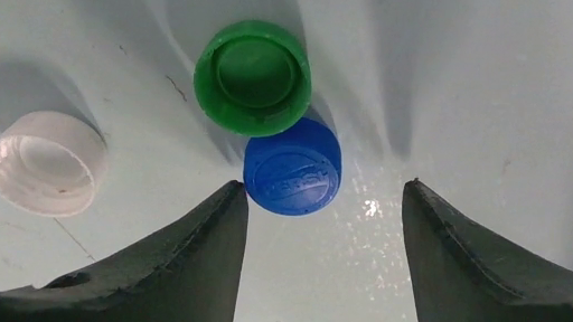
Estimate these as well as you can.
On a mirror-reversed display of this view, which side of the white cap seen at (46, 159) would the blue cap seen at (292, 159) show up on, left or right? Left.
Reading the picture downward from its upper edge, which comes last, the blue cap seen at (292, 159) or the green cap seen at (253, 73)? The blue cap.
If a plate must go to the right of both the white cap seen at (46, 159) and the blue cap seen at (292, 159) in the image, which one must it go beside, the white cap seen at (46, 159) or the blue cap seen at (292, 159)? The blue cap.
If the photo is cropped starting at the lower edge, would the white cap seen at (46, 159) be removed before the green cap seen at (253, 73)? Yes.
